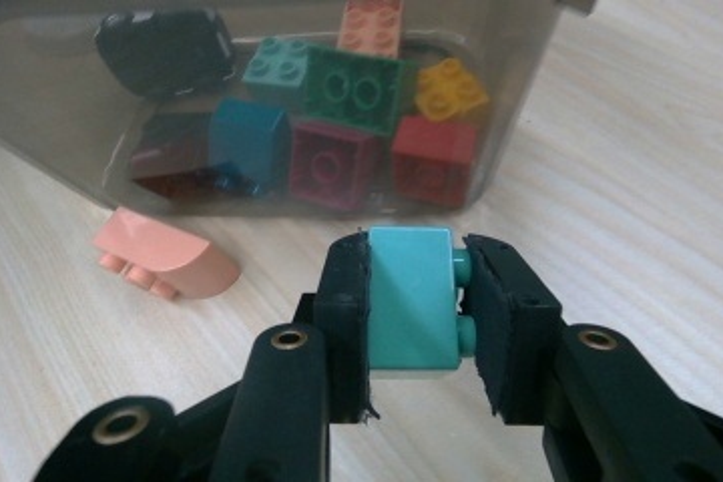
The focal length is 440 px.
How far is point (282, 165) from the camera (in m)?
0.171
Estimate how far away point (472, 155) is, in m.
0.165
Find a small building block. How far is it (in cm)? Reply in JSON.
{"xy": [412, 298], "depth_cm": 9.4}
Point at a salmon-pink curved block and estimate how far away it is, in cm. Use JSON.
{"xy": [167, 258], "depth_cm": 16.7}
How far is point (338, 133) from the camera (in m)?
0.150
